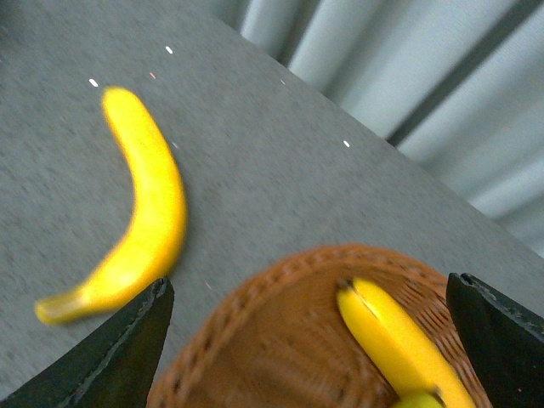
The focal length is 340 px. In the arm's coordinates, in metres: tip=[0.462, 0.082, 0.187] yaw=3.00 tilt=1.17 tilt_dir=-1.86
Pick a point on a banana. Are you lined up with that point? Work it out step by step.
Banana: at (403, 353)
Spot straight below the gripper: (222, 352)
Error right in the picture ~ 0.126 m
Error up in the picture ~ 0.013 m
Picture right, in the arm's axes = (cos(yaw), sin(yaw)) = (cos(3.00), sin(3.00)) = (-0.990, 0.141)
Picture up, in the arm's axes = (-sin(yaw), cos(yaw)) = (-0.141, -0.990)
Move = error right * picture right + error up * picture up = 0.126 * (-0.990, 0.141) + 0.013 * (-0.141, -0.990) = (-0.127, 0.005) m
Goal = tip + move = (0.462, 0.082) + (-0.127, 0.005) = (0.335, 0.087) m
Length of the move = sqrt((-0.127)**2 + 0.005**2) = 0.127 m
Lined up (within 0.02 m)? 0.127 >= 0.02, so no
